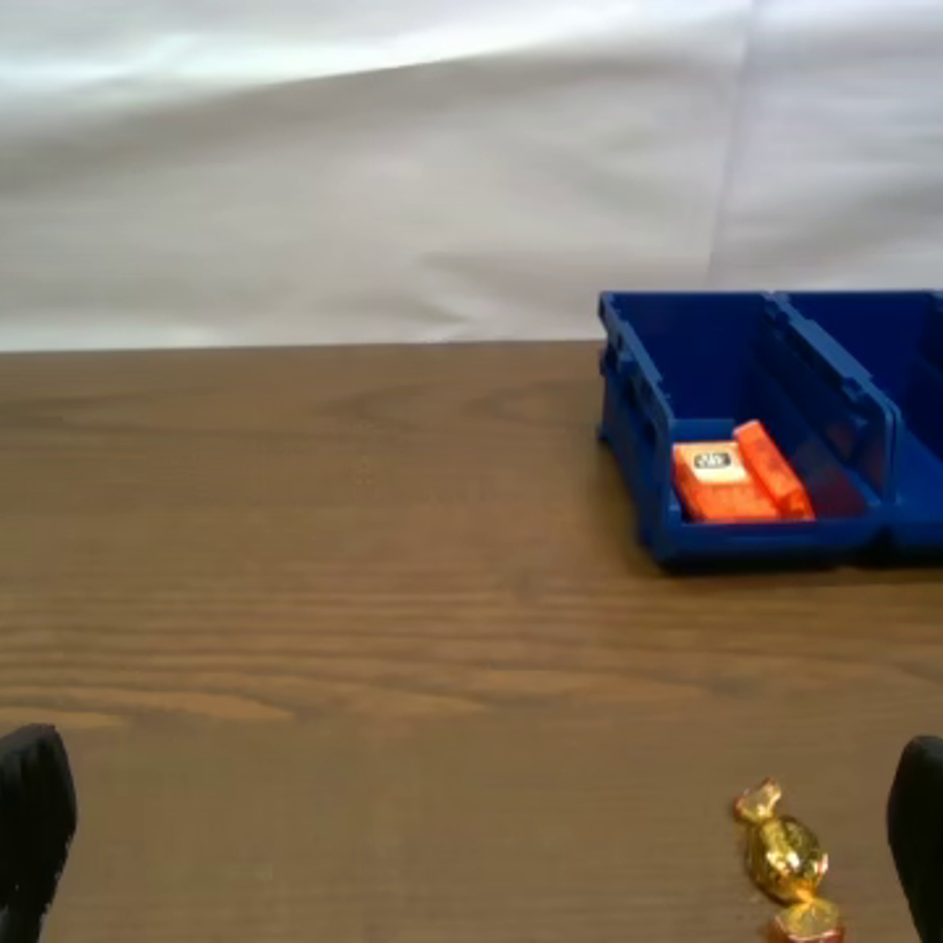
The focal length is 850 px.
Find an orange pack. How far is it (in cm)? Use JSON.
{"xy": [763, 459], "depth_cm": 40.3}
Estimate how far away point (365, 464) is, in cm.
47.8
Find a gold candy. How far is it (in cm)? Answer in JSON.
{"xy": [787, 863], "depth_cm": 25.8}
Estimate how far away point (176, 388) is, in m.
0.561
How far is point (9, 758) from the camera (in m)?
0.089
